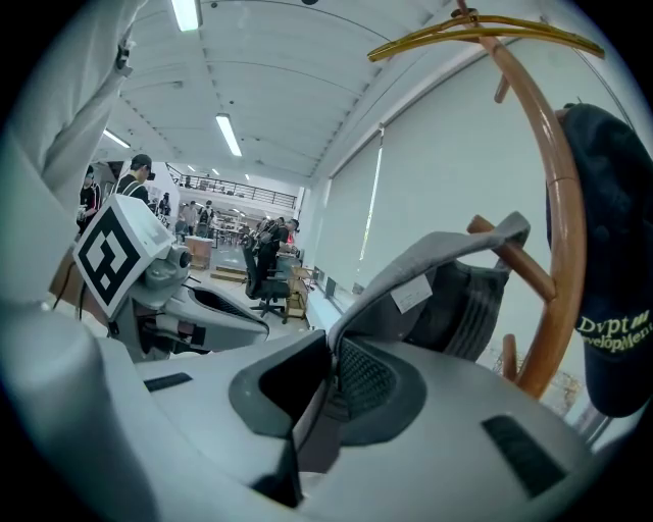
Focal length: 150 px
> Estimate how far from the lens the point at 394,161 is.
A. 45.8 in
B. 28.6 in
A
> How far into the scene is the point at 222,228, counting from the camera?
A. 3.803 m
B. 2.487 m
A
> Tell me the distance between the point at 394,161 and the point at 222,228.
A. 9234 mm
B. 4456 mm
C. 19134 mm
B
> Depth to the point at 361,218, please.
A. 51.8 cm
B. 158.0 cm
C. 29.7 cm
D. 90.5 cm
B
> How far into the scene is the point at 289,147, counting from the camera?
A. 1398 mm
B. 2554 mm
B
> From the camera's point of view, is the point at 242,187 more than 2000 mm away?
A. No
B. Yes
B
